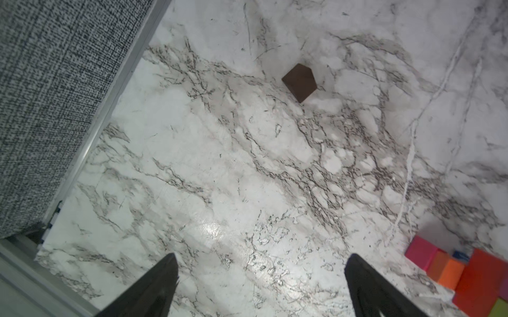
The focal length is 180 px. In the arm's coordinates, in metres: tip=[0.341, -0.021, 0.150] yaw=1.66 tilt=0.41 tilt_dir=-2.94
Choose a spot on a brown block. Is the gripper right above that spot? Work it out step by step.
Brown block: pixel (299, 79)
Spot straight below the gripper: (265, 196)
Gap right in the image ~ 0.042 m
Gap up in the image ~ 0.137 m
Image right, in the arm's axes = (cos(yaw), sin(yaw)) = (cos(1.66), sin(1.66)) = (-0.089, 0.996)
Image up, in the arm's axes = (-sin(yaw), cos(yaw)) = (-0.996, -0.089)
Move = gap right * image right + gap up * image up = 0.042 * (-0.089, 0.996) + 0.137 * (-0.996, -0.089) = (-0.140, 0.030) m
Target = tip + move = (0.341, -0.021) + (-0.140, 0.030) = (0.201, 0.009) m
Length of the move = sqrt((-0.140)**2 + 0.030**2) = 0.143 m
Lined up (within 0.02 m)? 0.143 >= 0.02, so no
